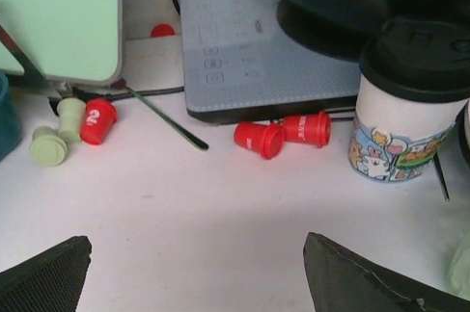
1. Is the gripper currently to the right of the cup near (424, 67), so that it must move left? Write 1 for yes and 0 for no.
0
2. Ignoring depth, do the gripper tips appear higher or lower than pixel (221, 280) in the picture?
Higher.
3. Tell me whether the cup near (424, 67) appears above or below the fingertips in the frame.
Above.
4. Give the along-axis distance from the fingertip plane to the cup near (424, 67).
~148 millimeters.
